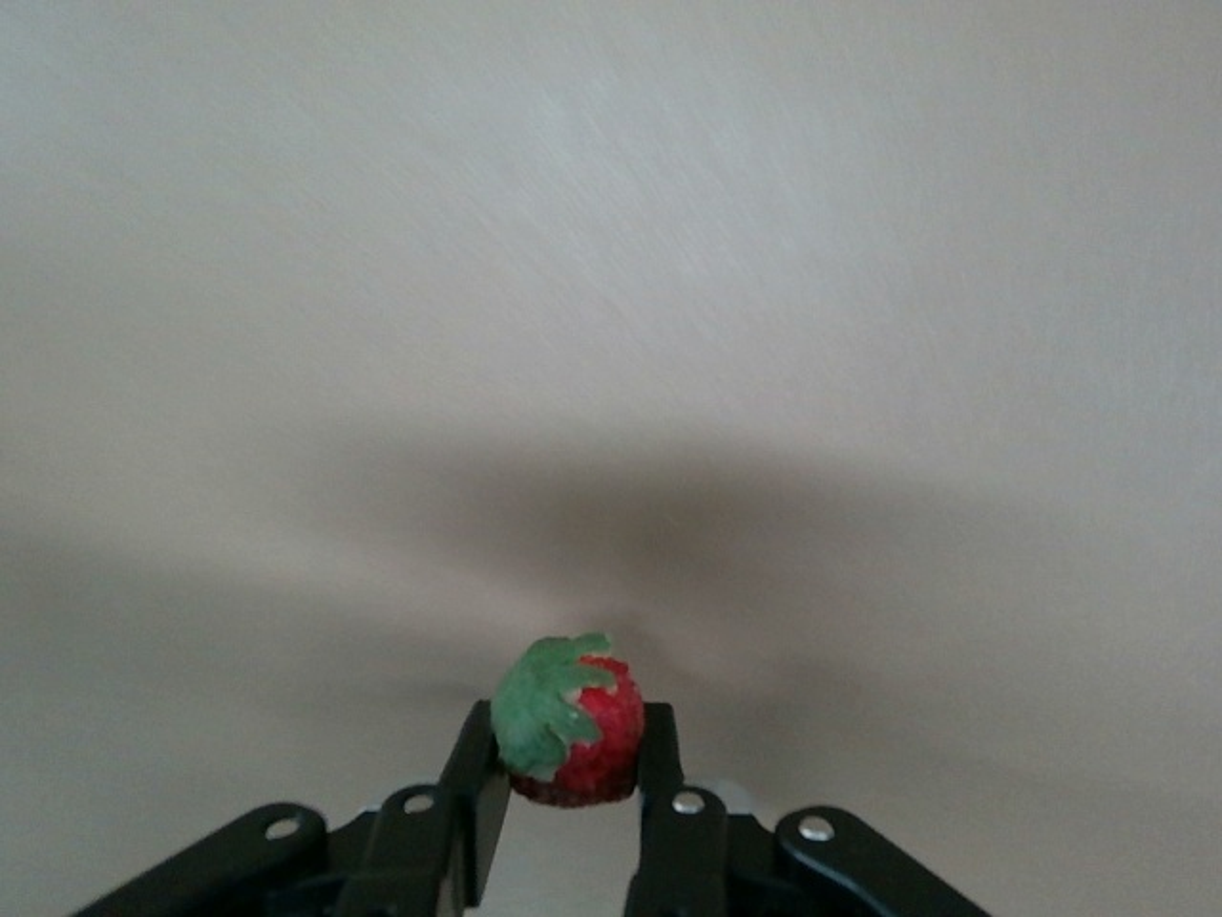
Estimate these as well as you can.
width of the strawberry at (566, 705) in centimetres? A rough figure will do. Answer in JSON.
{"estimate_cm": 3}
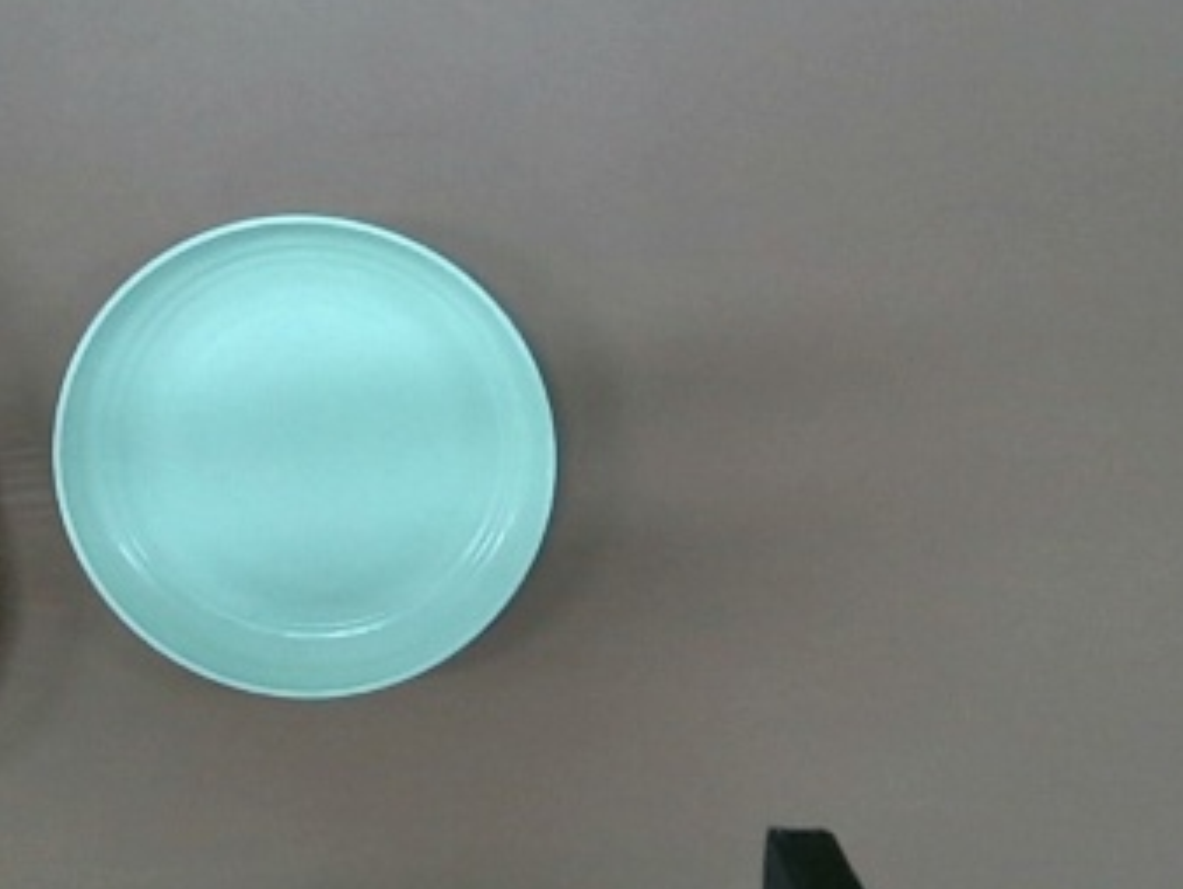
width of the pale mint-green plate at (306, 435) in centimetres? A rough figure will do. Answer in JSON.
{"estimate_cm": 20}
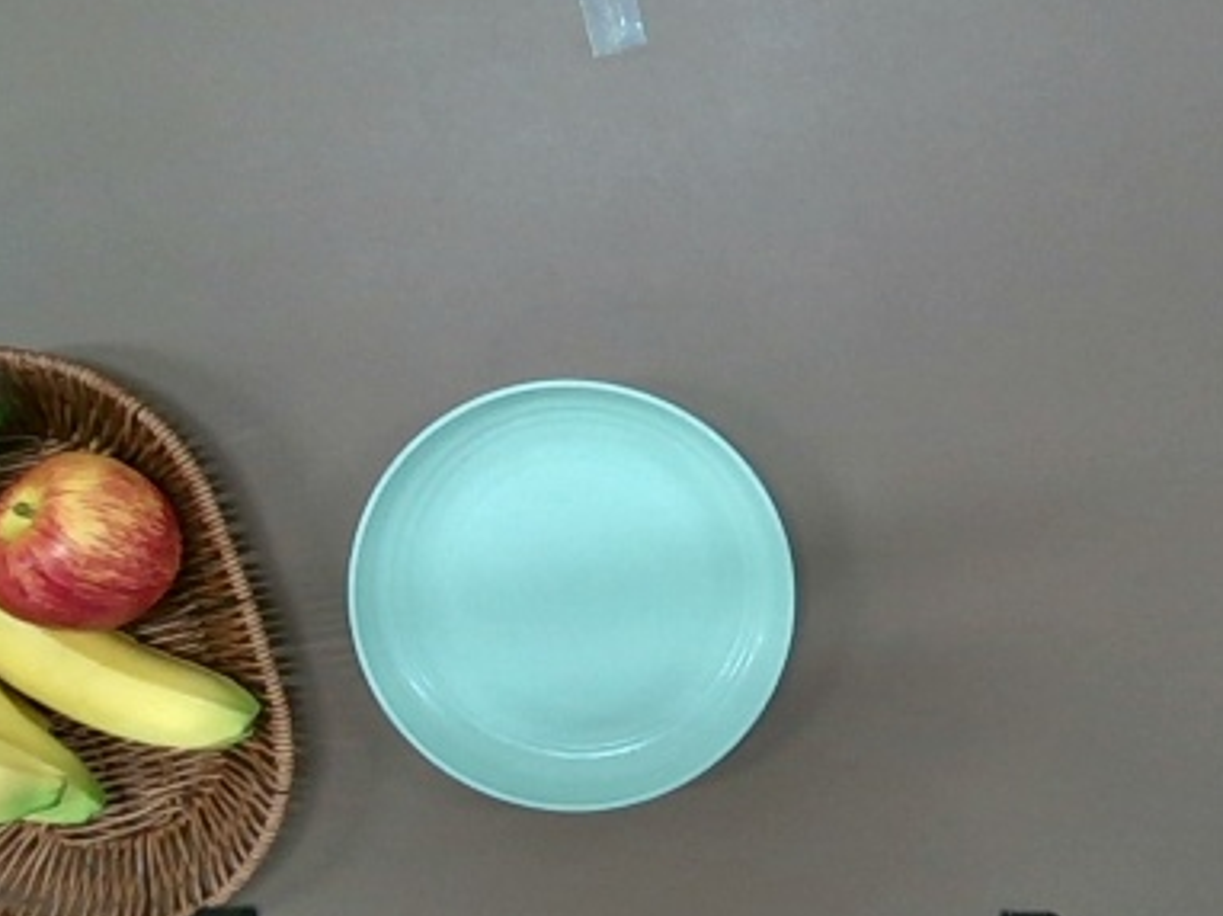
width of the red-yellow apple at (78, 549) in centimetres? A rough figure will do. Answer in JSON.
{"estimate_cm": 7}
